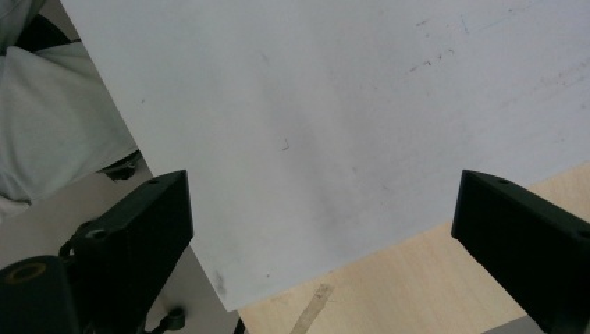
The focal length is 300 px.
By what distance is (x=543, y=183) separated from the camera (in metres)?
0.241

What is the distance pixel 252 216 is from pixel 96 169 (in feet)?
0.992

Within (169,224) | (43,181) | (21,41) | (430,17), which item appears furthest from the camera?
(21,41)

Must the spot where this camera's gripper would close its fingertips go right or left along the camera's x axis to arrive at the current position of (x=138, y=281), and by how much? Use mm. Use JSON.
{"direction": "left", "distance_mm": 45}

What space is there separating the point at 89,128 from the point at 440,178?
37.6cm

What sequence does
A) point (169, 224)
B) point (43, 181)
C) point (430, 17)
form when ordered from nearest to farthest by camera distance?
point (169, 224) < point (430, 17) < point (43, 181)

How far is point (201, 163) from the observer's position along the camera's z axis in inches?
8.86

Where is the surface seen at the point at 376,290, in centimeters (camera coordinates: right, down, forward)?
(7.0, 10.4, 25.6)

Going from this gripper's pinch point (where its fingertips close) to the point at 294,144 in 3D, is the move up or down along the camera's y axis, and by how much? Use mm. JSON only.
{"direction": "up", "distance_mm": 26}

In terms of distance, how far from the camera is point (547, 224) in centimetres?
6.7

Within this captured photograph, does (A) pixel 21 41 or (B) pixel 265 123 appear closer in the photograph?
(B) pixel 265 123

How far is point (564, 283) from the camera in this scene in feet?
0.210

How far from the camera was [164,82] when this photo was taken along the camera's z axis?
0.216 meters

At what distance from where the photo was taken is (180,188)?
9.3 cm

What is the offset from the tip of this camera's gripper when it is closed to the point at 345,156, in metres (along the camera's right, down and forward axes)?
(0.030, -0.016, 0.112)

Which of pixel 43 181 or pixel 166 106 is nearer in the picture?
pixel 166 106

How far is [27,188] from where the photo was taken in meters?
0.372

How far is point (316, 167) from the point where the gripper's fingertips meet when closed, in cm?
11.4

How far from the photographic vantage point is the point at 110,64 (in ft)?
0.703

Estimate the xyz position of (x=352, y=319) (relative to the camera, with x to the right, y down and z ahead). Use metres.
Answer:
(0.051, 0.131, 0.260)

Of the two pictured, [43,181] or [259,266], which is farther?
[43,181]

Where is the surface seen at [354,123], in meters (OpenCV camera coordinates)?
(0.044, -0.032, 0.220)

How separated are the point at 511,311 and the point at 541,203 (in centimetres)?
25.2

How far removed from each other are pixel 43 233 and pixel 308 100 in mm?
1013

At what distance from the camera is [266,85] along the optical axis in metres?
0.216

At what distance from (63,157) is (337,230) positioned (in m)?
0.341
